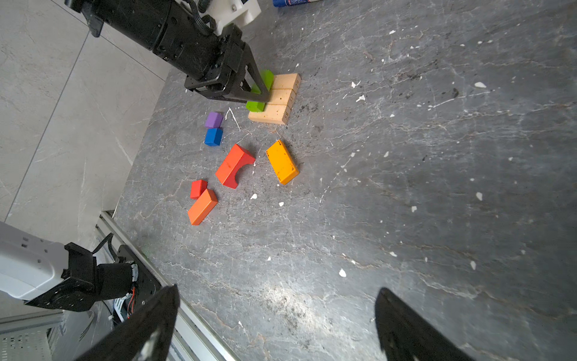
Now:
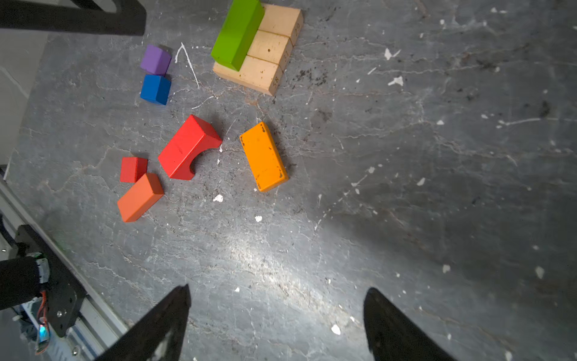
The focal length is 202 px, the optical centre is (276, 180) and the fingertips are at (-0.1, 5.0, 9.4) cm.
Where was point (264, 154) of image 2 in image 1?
[281, 158]
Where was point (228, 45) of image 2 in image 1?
[255, 98]
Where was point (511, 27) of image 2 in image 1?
[424, 53]
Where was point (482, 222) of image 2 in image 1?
[432, 171]
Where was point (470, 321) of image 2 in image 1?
[439, 244]
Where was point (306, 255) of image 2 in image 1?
[316, 221]
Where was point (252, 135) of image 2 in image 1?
[273, 148]
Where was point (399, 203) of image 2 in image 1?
[374, 171]
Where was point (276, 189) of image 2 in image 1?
[291, 181]
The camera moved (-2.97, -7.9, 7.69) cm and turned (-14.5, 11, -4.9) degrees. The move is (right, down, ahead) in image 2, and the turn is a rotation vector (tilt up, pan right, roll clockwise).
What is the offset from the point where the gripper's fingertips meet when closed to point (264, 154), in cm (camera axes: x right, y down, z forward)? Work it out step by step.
Same point in image 1: (281, 158)
Lens distortion: small
With the camera's turn undone = (281, 158) rotated by (14.5, -11, 4.9) degrees = (245, 102)
Parallax in y = 102 − 154 = -52 px
Pixels from centre = 102 − 180 = -78 px
Depth = (focal length × move down − pixels from centre × move ahead) ÷ parallax = (202 × (-7.9) − (-78) × 7.69) ÷ (-52) = (-1595.8 − (-599.82)) ÷ (-52) = -995.98 ÷ (-52) = 19.2 cm
Right of the camera ≈ -1.1 cm
Down from the camera ≈ -2.3 cm
Offset = (right, down, depth) − fingertips = (-1.1, -2.3, 19.2) − (-0.1, 5.0, 9.4) = (-1.0, -7.3, 9.8) cm
Between the fingers? no
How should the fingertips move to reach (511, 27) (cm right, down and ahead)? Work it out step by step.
Same point in image 1: (424, 53)
Lens distortion: small
With the camera's turn undone = (424, 53) rotated by (14.5, -11, 4.9) degrees = (406, 5)
Parallax in x = 406 − 511 = -105 px
Pixels from centre = 406 − 276 = 130 px
Depth = (focal length × move right − pixels from centre × move ahead) ÷ parallax = (202 × (-2.97) − 130 × 7.69) ÷ (-105) = (-599.94 − 999.7) ÷ (-105) = -1599.64 ÷ (-105) = 15.2 cm
Right of the camera ≈ 17.7 cm
Down from the camera ≈ -10.7 cm
Offset = (right, down, depth) − fingertips = (17.7, -10.7, 15.2) − (-0.1, 5.0, 9.4) = (17.8, -15.7, 5.8) cm
Between the fingers? no
